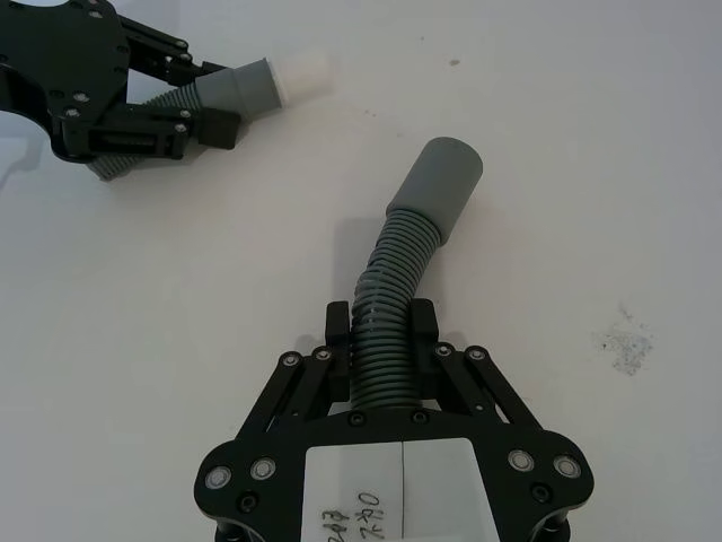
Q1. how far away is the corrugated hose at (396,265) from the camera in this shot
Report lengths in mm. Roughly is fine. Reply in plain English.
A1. 166 mm, roughly.

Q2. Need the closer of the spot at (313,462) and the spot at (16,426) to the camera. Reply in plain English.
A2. Should be the spot at (313,462).

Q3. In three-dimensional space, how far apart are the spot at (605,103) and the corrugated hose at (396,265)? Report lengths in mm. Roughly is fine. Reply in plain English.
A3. I get 130 mm.

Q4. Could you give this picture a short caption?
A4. Two black robotic grippers hold grey ribbed hoses above a pale surface.

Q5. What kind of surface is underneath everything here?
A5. It is a plain, pale surface with a few smudges and specks on it.

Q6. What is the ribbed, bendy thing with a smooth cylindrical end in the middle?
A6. A grey corrugated hose

